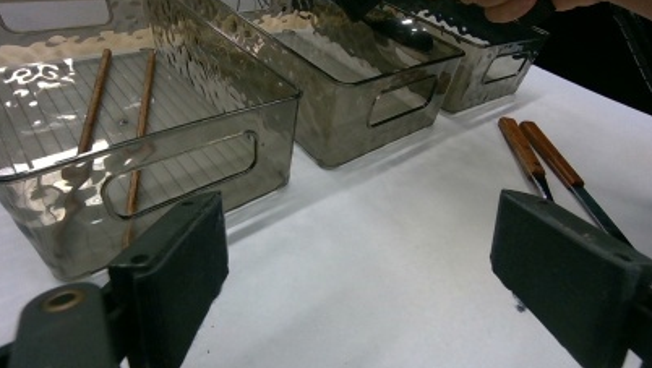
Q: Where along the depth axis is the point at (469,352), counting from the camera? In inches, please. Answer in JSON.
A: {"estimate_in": 7}
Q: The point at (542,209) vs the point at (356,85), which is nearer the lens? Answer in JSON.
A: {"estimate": "point at (542,209)"}
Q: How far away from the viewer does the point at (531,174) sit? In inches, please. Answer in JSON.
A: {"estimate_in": 12}
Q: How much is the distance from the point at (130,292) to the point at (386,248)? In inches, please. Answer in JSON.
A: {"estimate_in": 7}
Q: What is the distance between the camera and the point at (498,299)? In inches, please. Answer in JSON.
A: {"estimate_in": 9}
